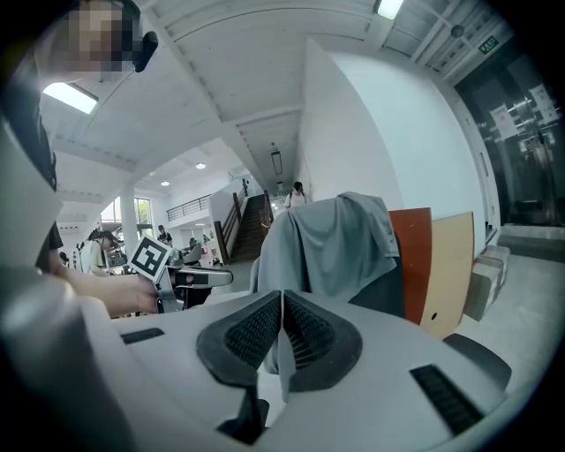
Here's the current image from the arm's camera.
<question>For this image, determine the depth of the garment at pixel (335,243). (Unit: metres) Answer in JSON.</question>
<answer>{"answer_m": 0.378}</answer>
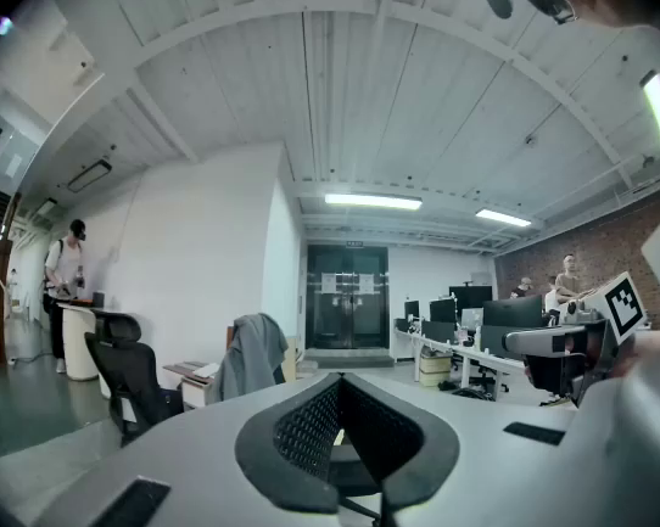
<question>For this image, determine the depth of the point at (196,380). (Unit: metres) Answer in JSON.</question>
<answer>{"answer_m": 0.861}</answer>
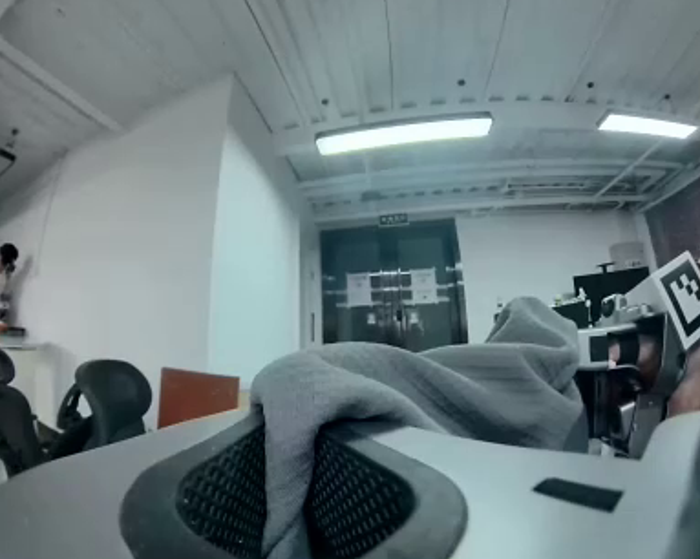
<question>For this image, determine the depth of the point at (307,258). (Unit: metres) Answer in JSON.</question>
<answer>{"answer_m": 3.496}</answer>
